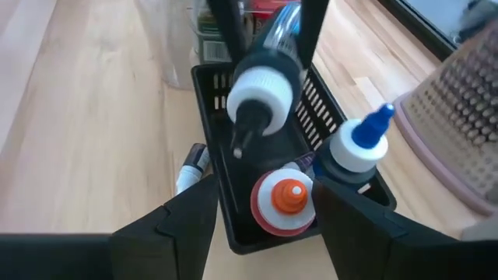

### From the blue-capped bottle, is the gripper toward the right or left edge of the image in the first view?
left

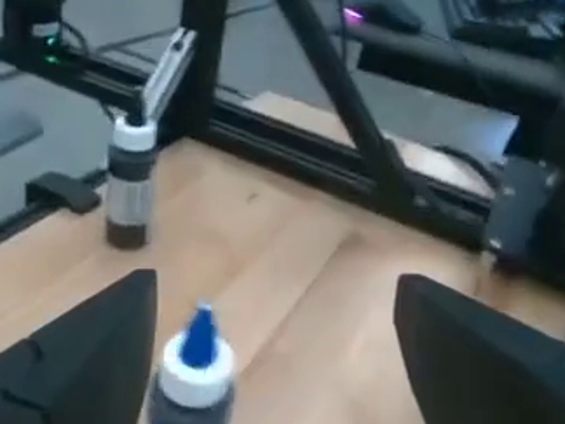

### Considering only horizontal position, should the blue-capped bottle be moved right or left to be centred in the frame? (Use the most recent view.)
right

